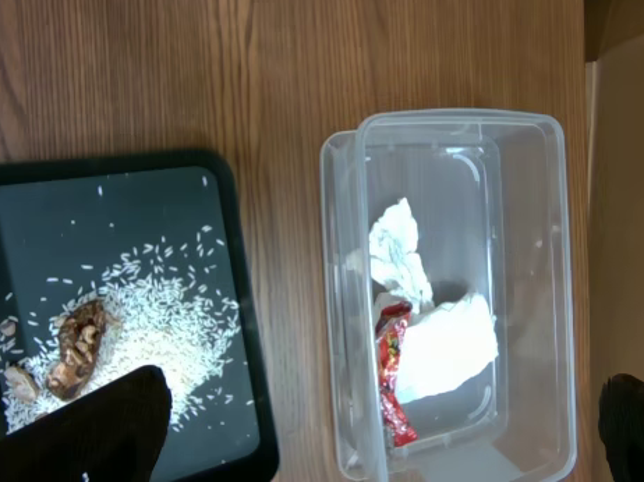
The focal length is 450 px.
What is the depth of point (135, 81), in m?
0.346
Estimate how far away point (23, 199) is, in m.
0.317
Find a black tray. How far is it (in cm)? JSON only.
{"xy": [145, 180], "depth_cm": 34.8}
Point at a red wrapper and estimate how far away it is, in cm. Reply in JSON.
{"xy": [396, 314], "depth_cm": 37.9}
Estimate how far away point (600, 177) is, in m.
0.577
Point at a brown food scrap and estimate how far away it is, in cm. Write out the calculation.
Pixel: (84, 323)
Edges: (62, 399), (90, 301)
Size in the image = sqrt((90 - 62)^2 + (399 - 301)^2) = 102 px
Real size ≈ 7.2 cm
Distance from the camera = focal length * real size / size in the image = 450 * 7.2 / 102 = 31.8 cm
